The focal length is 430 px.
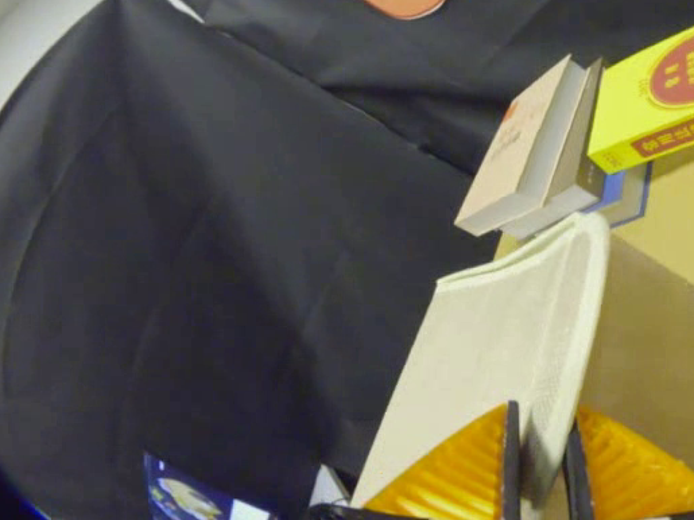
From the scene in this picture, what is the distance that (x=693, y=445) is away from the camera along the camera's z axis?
15.0cm

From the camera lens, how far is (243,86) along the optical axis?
1.094 m

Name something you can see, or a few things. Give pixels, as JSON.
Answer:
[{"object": "storage box lid", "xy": [503, 342]}]

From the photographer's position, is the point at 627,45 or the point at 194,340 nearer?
the point at 627,45

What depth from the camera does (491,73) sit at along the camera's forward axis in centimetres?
78.3

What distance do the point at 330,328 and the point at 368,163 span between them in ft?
1.543

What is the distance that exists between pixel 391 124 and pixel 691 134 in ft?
2.790

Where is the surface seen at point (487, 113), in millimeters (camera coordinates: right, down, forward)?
(297, -376, 885)

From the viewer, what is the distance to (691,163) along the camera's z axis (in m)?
0.318

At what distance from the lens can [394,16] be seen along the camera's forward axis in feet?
2.604

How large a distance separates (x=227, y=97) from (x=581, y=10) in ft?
2.999

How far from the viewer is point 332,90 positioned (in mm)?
1078

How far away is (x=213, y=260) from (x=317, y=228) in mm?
295

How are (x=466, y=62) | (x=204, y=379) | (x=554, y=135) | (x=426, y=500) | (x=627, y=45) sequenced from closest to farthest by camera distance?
(x=426, y=500) → (x=554, y=135) → (x=627, y=45) → (x=466, y=62) → (x=204, y=379)

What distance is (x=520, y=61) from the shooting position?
0.714 m

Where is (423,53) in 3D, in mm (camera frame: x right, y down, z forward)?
(129, -505, 835)

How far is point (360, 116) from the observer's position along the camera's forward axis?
1069 millimetres

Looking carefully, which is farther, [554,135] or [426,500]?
[554,135]
